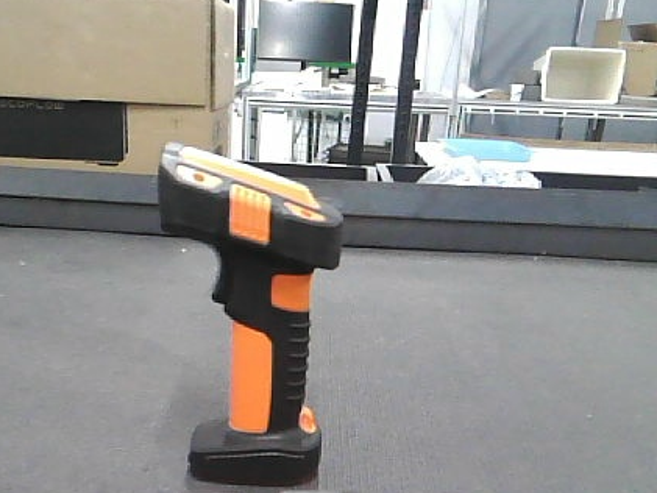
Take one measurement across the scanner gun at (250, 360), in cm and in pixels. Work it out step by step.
Physical size ≈ 18.2 cm
Opposite edges: (250, 166), (250, 484)
Size in pixels = 484 − 166 = 318 px
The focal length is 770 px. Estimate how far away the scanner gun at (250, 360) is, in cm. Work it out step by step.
Distance = focal length × physical size / size in pixels = 770 × 18.2 / 318 = 44.1 cm
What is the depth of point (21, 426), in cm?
51.1
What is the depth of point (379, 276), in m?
0.87
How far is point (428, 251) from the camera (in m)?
0.98
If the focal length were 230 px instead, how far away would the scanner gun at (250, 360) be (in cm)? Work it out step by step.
Distance = focal length × physical size / size in pixels = 230 × 18.2 / 318 = 13.2 cm
